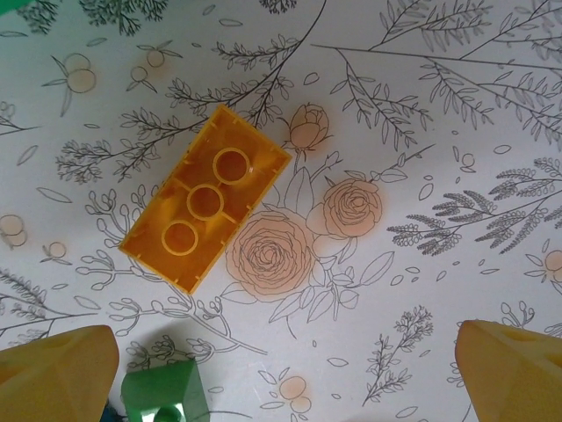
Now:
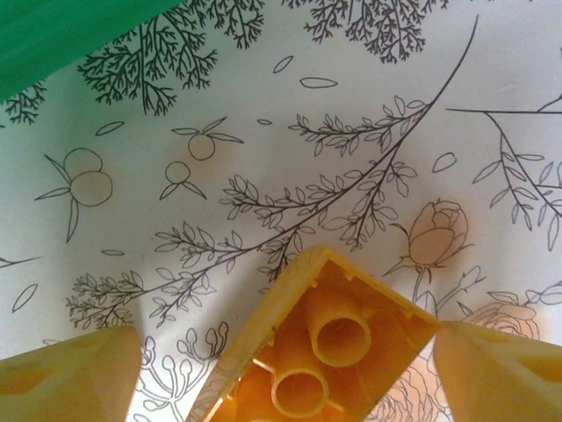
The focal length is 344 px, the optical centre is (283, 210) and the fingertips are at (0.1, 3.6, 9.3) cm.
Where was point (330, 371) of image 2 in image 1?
[225, 189]
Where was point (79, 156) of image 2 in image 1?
[75, 58]
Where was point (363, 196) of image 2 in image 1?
[259, 97]
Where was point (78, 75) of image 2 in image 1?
[79, 6]
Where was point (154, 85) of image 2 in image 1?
[127, 17]
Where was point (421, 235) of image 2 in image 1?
[297, 126]
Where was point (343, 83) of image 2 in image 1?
[246, 24]
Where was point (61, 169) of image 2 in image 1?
[62, 66]
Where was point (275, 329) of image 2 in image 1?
[189, 151]
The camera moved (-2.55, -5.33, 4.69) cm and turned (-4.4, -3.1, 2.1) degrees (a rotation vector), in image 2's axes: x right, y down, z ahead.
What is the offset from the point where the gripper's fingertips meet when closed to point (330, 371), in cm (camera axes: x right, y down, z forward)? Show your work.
In image 1: (225, 189)
Lens distortion: small
Without the rotation = (225, 189) rotated by (4.4, 3.1, -2.1) degrees = (242, 164)
Disparity in y = 164 − 371 = -207 px
Pixels from centre = 164 − 210 = -46 px
Depth = (focal length × move down − pixels from centre × move ahead) / disparity = (344 × (-5.33) − (-46) × 4.69) / (-207) = (-1833.52 − (-215.74)) / (-207) = -1617.78 / (-207) = 7.8 cm
Right of the camera = (x − centre x) × depth / focal length = (330 − 283) × 7.8 / 344 = 1.1 cm
Down from the camera = (y − centre y) × depth / focal length = (371 − 210) × 7.8 / 344 = 3.7 cm
From the fingertips = (right, down, depth) − fingertips = (1.1, 3.7, 7.8) − (0.1, 3.6, 9.3) = (1.0, 0.1, -1.5) cm
Would closing now pinch that exact spot? yes
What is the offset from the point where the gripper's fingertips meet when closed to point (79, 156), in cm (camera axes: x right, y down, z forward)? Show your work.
In image 1: (75, 58)
Lens distortion: small
Without the rotation = (75, 58) rotated by (4.4, 3.1, -2.1) degrees = (87, 38)
Disparity in y = 38 − 156 = -118 px
Pixels from centre = 38 − 210 = -172 px
Depth = (focal length × move down − pixels from centre × move ahead) / disparity = (344 × (-5.33) − (-172) × 4.69) / (-118) = (-1833.52 − (-806.68)) / (-118) = -1026.84 / (-118) = 8.7 cm
Right of the camera = (x − centre x) × depth / focal length = (79 − 283) × 8.7 / 344 = -5.2 cm
Down from the camera = (y − centre y) × depth / focal length = (156 − 210) × 8.7 / 344 = -1.4 cm
From the fingertips = (right, down, depth) − fingertips = (-5.2, -1.4, 8.7) − (0.1, 3.6, 9.3) = (-5.3, -5.0, -0.6) cm
Would closing now pinch that exact spot? no
